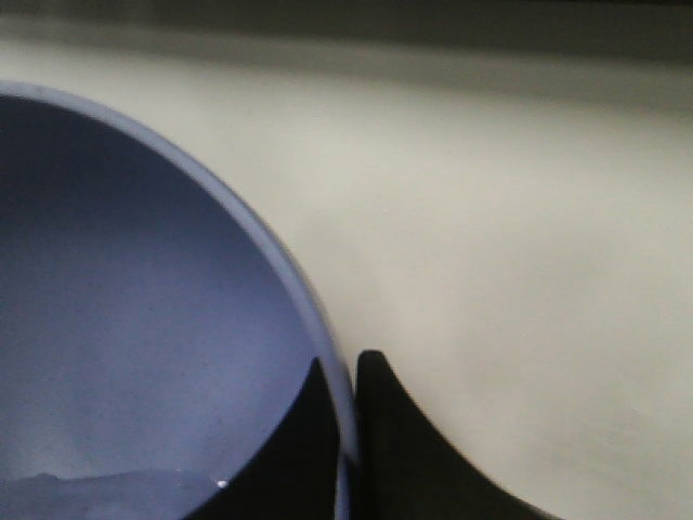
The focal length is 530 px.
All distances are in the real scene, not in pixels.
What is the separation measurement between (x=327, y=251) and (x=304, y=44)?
0.138 metres

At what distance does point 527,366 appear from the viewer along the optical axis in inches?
13.04

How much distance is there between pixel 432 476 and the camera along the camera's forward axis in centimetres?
6.9

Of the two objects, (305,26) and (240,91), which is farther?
(240,91)

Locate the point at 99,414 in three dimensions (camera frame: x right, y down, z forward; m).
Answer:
(-0.072, 0.047, 0.152)

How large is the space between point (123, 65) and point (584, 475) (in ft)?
1.429

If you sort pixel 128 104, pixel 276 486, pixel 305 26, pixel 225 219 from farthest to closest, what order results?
pixel 128 104, pixel 305 26, pixel 225 219, pixel 276 486

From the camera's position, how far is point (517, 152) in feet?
0.958

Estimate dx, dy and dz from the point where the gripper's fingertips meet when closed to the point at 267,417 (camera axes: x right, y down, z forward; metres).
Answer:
(-0.023, 0.015, 0.029)

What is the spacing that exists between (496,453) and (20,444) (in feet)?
0.991

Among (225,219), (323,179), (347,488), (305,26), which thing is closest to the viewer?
(347,488)

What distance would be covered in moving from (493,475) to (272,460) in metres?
0.342

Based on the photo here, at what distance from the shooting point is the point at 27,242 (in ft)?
0.471

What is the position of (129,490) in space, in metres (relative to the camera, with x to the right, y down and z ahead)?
(-0.062, 0.067, 0.150)

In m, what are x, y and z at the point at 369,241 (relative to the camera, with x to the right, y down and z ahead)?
(0.013, -0.005, 0.357)

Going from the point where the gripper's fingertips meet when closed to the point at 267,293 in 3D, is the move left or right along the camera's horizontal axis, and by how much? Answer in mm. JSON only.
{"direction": "left", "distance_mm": 23}

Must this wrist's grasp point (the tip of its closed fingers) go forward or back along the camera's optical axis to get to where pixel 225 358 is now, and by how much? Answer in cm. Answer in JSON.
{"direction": "forward", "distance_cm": 3.1}

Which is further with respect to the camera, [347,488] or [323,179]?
[323,179]

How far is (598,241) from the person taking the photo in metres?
0.287

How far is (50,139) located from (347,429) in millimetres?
98

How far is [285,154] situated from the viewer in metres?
0.367

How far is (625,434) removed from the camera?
31.6 centimetres

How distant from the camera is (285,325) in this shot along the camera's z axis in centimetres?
14.5

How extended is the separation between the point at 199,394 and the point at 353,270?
0.227 metres

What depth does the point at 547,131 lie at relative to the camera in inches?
11.08

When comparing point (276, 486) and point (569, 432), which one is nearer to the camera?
point (276, 486)

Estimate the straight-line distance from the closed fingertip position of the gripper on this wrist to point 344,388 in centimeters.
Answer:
2.2
